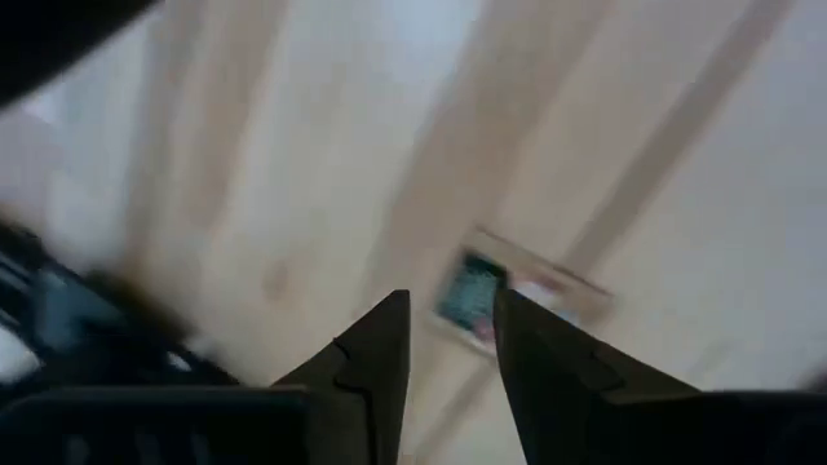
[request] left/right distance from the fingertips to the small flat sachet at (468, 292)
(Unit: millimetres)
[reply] 18 millimetres to the right, approximately.
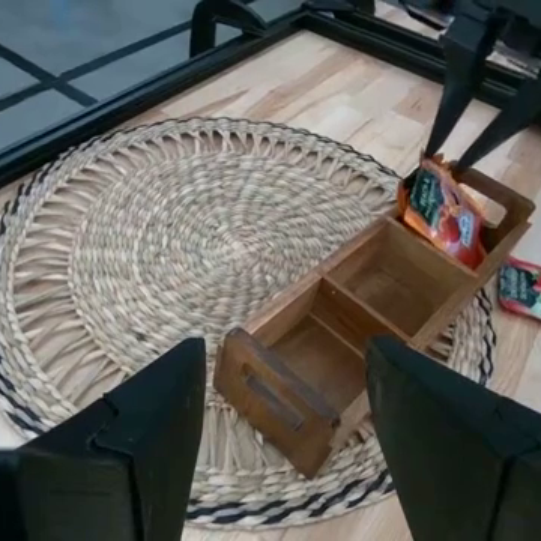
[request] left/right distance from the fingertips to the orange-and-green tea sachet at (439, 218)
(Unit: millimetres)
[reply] 124 millimetres to the right, approximately.
